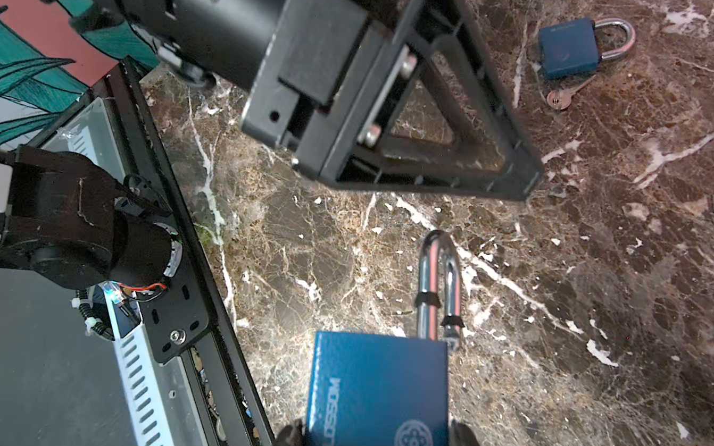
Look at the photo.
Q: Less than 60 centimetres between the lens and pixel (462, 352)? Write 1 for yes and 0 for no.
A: 1
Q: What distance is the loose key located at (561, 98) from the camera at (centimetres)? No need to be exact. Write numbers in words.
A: Thirty centimetres
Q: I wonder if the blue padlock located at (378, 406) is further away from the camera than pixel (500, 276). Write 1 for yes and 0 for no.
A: 0
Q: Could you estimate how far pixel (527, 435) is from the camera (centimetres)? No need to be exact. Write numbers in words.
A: Twenty-four centimetres
